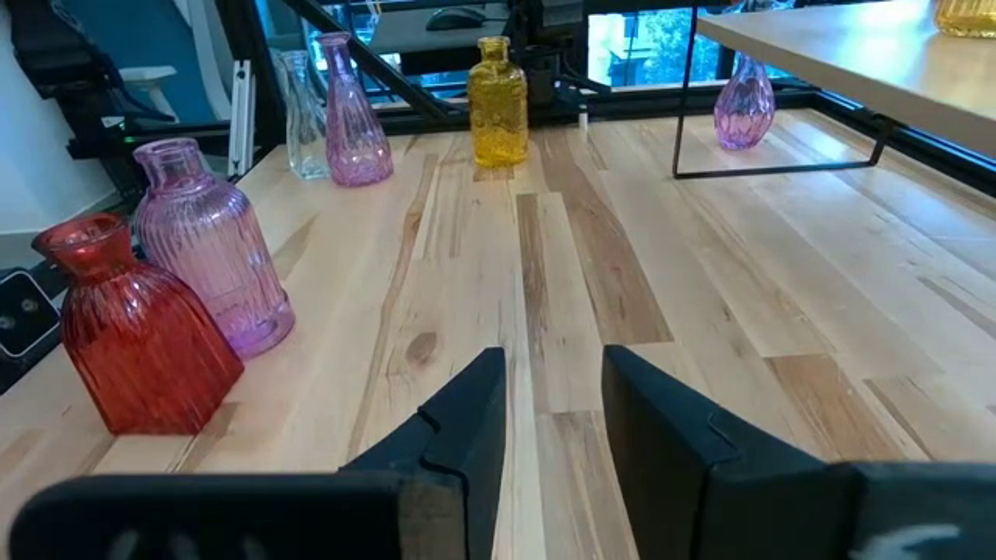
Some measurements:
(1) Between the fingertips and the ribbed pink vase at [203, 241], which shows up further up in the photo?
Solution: the ribbed pink vase at [203, 241]
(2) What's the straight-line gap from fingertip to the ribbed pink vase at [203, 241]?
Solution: 24.9 centimeters
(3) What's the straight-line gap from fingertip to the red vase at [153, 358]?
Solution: 23.3 centimeters
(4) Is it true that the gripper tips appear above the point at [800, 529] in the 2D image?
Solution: yes
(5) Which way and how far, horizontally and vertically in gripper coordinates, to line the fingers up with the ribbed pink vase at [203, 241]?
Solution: 17.9 centimeters left, 2.1 centimeters down
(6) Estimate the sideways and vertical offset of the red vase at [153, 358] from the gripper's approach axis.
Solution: 18.7 centimeters left, 6.7 centimeters down
